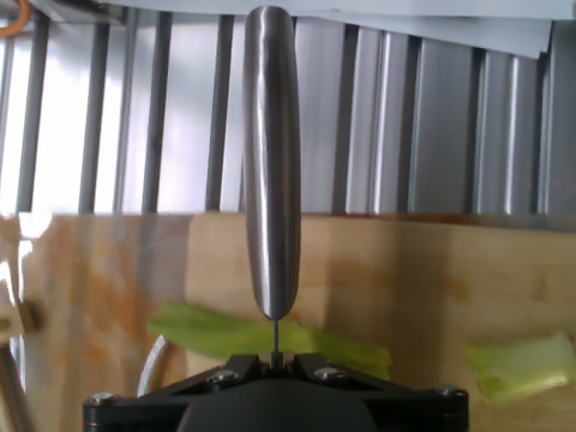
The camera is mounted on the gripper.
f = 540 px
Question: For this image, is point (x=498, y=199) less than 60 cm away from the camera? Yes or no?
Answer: Yes

